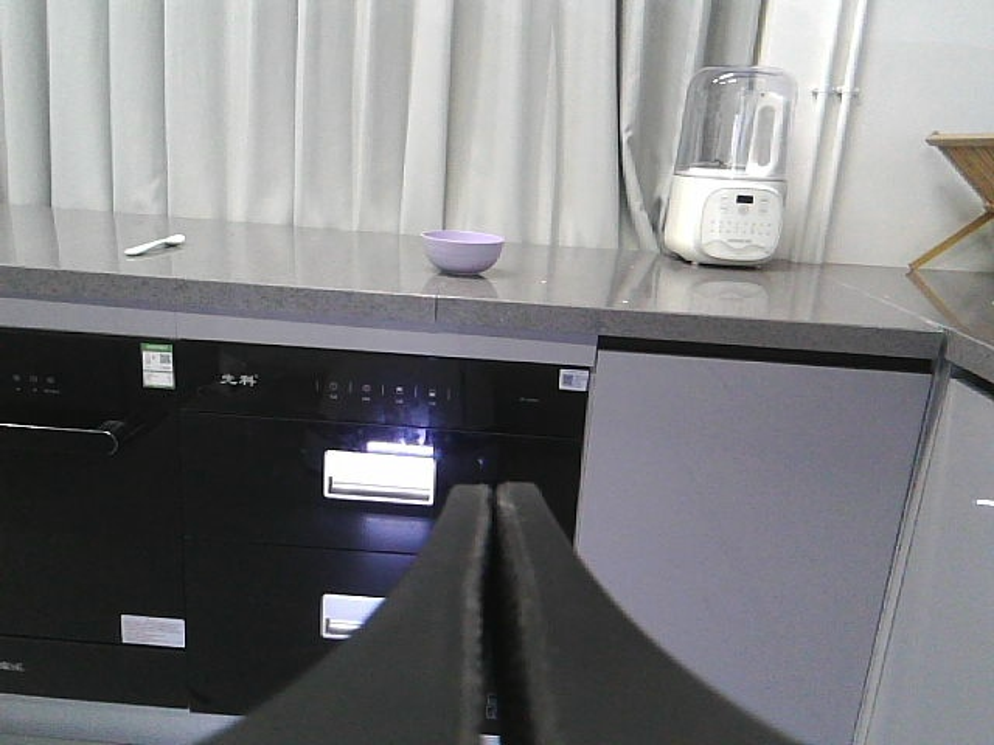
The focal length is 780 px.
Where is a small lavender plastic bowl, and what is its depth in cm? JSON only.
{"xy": [460, 252], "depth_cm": 118.0}
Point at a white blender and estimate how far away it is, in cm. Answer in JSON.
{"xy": [730, 174], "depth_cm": 146.0}
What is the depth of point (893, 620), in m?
1.152
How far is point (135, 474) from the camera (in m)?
1.162
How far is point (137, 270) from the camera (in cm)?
110.2
